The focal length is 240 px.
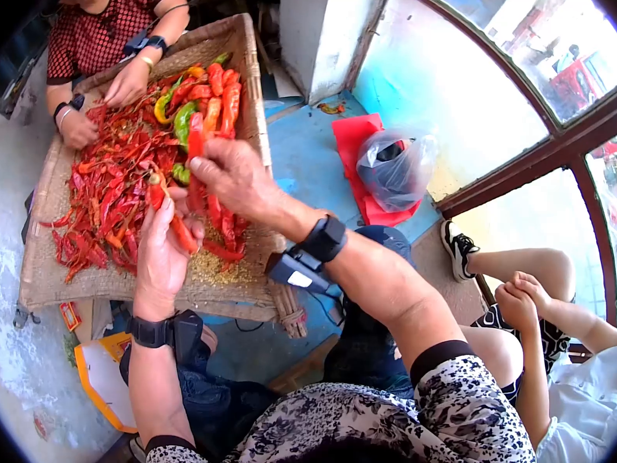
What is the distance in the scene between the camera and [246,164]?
0.218 meters

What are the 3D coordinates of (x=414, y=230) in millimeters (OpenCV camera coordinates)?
(405, -4, 849)

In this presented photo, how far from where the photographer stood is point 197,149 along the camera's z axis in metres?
0.223

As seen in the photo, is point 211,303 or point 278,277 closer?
point 278,277

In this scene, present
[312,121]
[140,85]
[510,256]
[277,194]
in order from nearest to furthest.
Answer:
[277,194]
[140,85]
[510,256]
[312,121]

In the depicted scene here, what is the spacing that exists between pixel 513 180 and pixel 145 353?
890mm

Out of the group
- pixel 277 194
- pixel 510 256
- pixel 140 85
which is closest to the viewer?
pixel 277 194

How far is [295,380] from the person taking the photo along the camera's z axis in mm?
653

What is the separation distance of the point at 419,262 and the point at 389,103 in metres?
0.601

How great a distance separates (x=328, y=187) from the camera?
832mm

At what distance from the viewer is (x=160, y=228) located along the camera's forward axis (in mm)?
219

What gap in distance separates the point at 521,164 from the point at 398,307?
0.591 m

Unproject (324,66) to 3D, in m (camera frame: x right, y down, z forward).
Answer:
(0.054, -0.593, 0.704)

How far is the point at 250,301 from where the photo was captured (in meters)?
0.337

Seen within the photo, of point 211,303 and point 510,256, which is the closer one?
point 211,303

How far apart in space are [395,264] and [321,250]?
3.28 inches

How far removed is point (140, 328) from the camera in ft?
0.683

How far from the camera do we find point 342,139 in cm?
80.6

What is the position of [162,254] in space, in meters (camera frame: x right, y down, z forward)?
(-0.157, 0.024, 0.223)

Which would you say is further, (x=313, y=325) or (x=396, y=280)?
(x=313, y=325)

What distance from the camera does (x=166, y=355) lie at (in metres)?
0.232

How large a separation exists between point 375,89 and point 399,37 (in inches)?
10.24

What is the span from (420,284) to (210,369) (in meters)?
0.718
